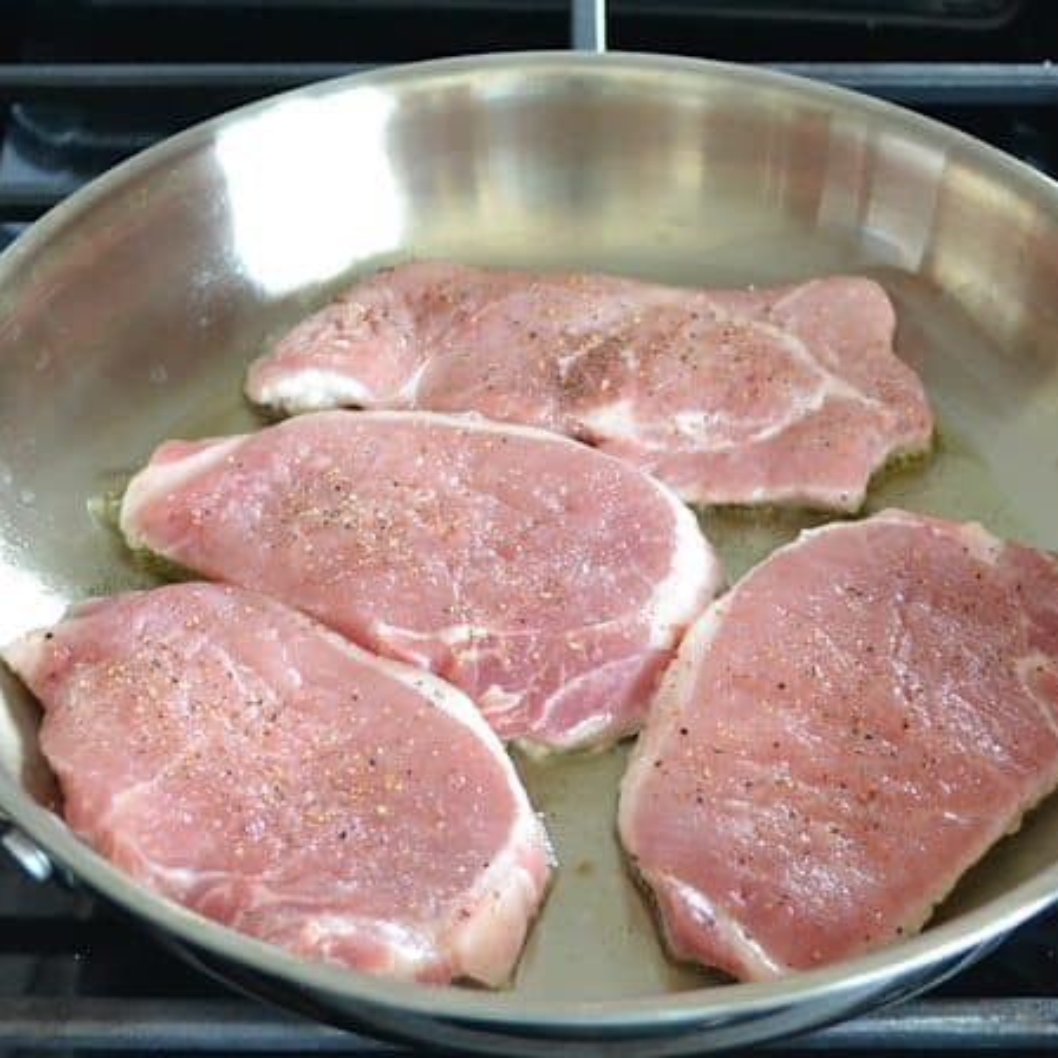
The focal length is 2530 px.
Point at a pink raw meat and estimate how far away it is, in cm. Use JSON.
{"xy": [629, 371], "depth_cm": 60.8}
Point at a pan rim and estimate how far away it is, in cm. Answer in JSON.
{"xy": [629, 1007], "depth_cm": 45.8}
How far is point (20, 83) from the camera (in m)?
0.652
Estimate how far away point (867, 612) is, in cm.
55.6
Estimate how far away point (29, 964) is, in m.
0.519
